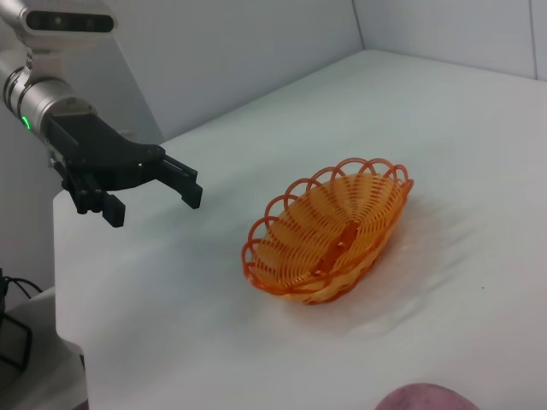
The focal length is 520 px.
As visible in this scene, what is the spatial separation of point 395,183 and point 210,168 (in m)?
0.335

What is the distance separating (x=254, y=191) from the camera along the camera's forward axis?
0.613 meters

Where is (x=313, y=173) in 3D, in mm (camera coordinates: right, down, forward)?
(40, -38, 603)

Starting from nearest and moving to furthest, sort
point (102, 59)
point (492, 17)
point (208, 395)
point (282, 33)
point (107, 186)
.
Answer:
point (208, 395) < point (107, 186) < point (492, 17) < point (282, 33) < point (102, 59)

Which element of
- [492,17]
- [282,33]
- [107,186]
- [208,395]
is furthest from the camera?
[282,33]

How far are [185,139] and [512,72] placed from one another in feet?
1.640

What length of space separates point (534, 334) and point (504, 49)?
42.6 cm

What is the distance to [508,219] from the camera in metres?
0.418

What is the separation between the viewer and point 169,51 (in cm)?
82.7

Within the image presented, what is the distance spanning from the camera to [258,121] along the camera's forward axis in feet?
2.695

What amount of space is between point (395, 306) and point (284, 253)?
0.381ft

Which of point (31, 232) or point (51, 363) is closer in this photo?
point (51, 363)

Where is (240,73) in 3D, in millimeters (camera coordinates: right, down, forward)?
(-66, -226, 883)

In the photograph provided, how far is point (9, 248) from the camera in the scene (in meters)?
1.181

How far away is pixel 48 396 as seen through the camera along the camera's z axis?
0.713 meters

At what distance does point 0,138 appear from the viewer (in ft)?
3.576

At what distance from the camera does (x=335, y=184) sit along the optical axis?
48.9 cm

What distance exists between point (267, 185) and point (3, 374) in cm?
50.0

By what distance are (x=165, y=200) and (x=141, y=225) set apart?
0.185 feet

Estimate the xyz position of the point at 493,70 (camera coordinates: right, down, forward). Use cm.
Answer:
(27.3, -17.3, 66.6)

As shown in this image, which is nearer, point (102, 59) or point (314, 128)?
point (314, 128)

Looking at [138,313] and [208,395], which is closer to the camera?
[208,395]

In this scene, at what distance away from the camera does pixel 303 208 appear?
1.574ft
